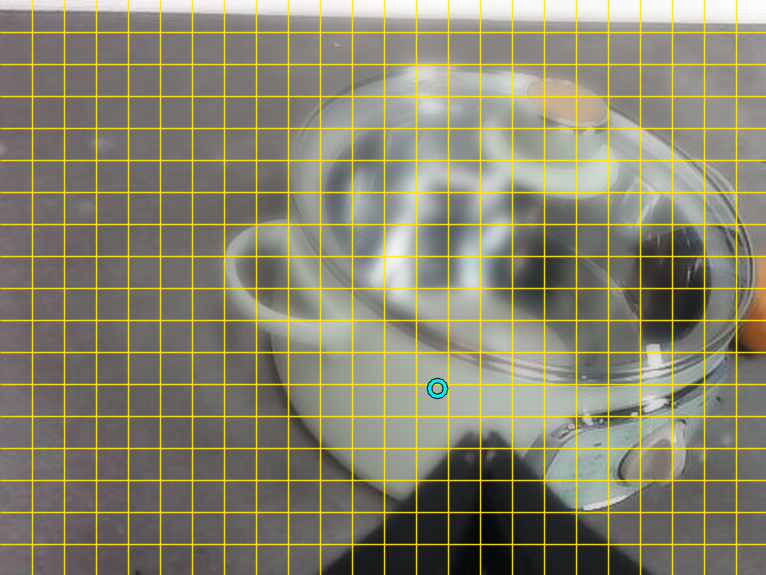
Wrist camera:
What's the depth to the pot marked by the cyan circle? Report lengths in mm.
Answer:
around 313 mm
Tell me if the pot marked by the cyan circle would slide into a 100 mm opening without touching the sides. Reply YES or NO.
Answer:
NO
